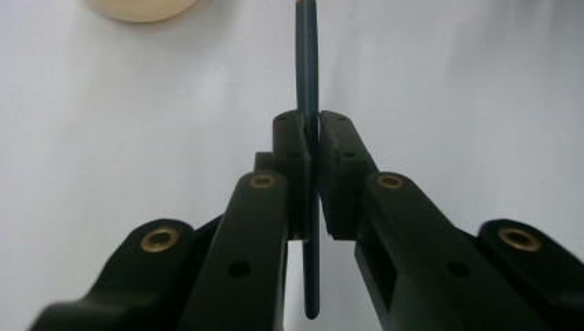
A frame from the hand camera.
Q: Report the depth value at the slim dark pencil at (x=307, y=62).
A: Approximately 3.9 inches
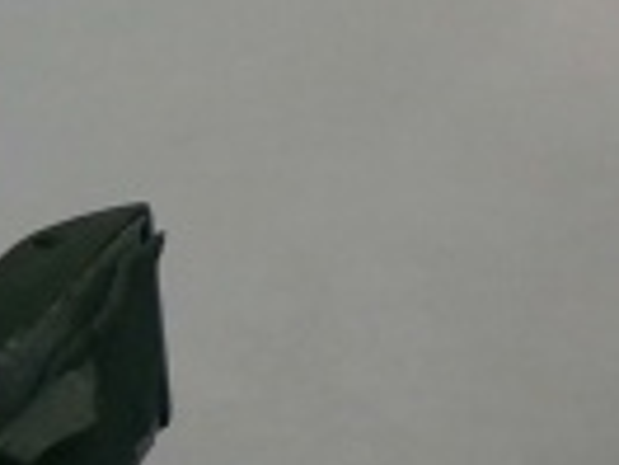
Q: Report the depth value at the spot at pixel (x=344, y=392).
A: Approximately 6.3 inches
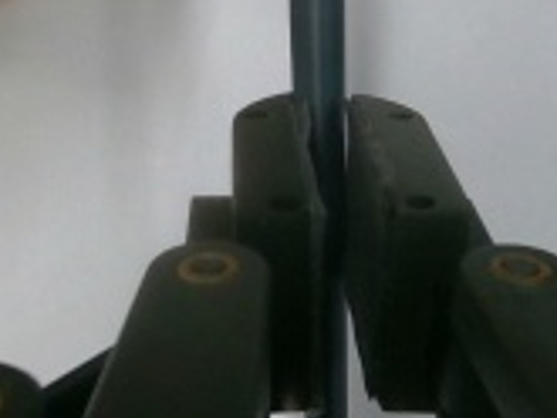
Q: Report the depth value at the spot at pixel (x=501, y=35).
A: Approximately 6.4 inches
